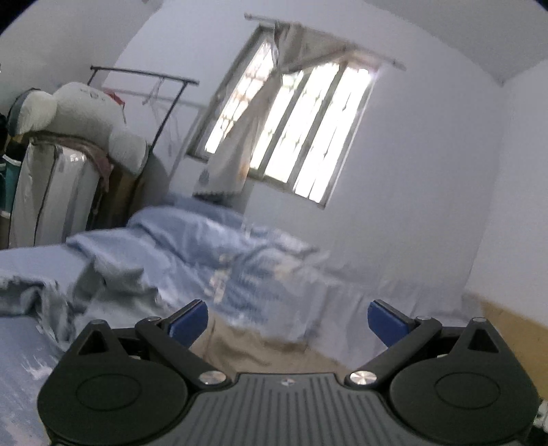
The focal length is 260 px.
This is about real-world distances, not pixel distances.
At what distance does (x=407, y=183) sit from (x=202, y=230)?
1.208 metres

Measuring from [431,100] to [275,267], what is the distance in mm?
1577

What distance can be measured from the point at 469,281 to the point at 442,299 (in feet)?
1.530

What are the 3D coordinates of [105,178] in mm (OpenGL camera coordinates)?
(-895, 312, -1008)

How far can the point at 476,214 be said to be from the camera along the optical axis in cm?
143.3

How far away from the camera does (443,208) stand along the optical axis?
1.437m

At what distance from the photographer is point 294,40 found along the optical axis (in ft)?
4.405

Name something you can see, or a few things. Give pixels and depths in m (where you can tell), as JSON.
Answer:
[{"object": "grey-blue cloth", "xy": [41, 295]}, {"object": "plush toy", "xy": [79, 113]}, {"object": "clothes rail", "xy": [144, 74], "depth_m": 1.203}, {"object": "tan T-shirt", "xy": [260, 347], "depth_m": 0.664}, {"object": "silver suitcase", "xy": [51, 196]}]

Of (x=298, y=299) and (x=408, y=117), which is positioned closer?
(x=298, y=299)

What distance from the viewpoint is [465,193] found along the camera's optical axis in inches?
56.22

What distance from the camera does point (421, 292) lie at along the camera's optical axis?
4.051 feet

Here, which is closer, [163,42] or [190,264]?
[190,264]

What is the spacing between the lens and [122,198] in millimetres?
1208

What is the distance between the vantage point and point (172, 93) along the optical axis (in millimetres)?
1407

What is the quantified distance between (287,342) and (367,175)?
1.112 metres

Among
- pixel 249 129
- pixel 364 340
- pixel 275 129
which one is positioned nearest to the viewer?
pixel 364 340

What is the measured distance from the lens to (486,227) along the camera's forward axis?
140.8 centimetres

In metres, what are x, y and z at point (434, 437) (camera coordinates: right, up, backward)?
(0.030, -0.040, -0.034)
